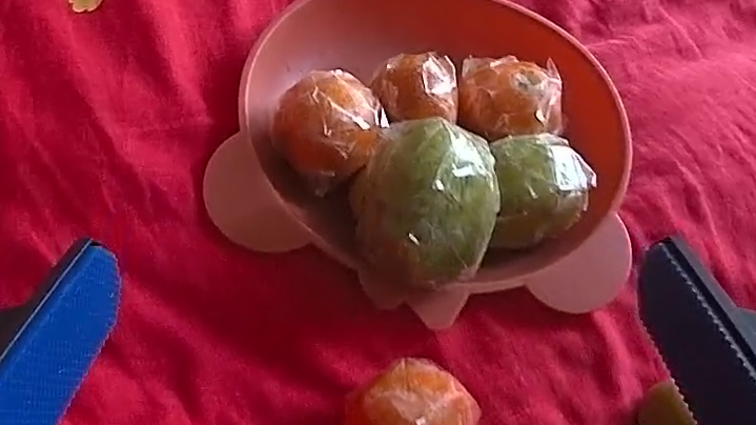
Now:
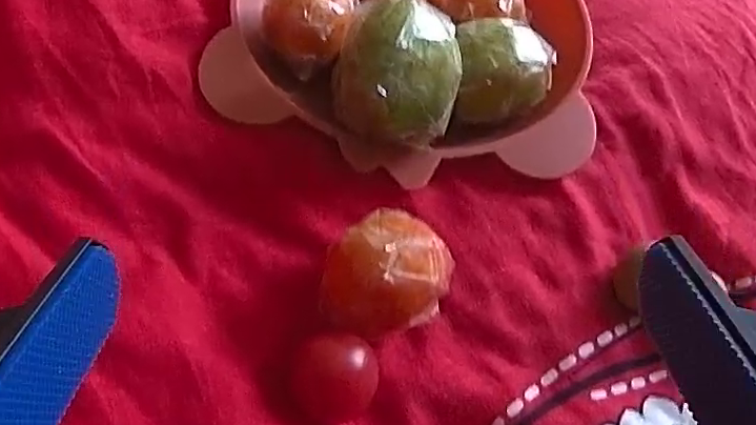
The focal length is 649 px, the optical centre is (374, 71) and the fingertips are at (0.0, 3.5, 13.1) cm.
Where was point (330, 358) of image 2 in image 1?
out of view
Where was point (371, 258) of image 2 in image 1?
out of view
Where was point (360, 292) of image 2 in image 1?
out of view
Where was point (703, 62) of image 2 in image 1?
[740, 169]
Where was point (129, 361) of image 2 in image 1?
out of view
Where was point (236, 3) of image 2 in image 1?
[244, 102]
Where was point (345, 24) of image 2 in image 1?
[370, 144]
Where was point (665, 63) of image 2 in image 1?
[702, 173]
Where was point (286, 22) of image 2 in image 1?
[302, 134]
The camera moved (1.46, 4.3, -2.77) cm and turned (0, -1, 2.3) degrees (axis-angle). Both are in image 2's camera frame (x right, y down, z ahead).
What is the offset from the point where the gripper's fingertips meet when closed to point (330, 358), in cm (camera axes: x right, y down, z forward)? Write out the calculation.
Same point in image 1: out of view, so can't triangulate
Estimated depth ≈ 18.3 cm
Right of the camera ≈ -1.3 cm
Down from the camera ≈ 8.7 cm
Offset = (right, down, depth) − fingertips = (-1.3, 8.7, 18.3) − (0.0, 3.5, 13.1) = (-1.3, 5.2, 5.2) cm
Between the fingers? no
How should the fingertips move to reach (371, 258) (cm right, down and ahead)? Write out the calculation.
Same point in image 1: out of view, so can't triangulate
Estimated depth ≈ 19.0 cm
Right of the camera = (x − centre x) × depth ÷ focal length = (371 − 374) × 19.0 ÷ 649 = -0.1 cm
Down from the camera = (y − centre y) × depth ÷ focal length = (258 − 71) × 19.0 ÷ 649 = 5.5 cm
Offset = (right, down, depth) − fingertips = (-0.1, 5.5, 19.0) − (0.0, 3.5, 13.1) = (-0.1, 2.0, 5.9) cm
Between the fingers? no
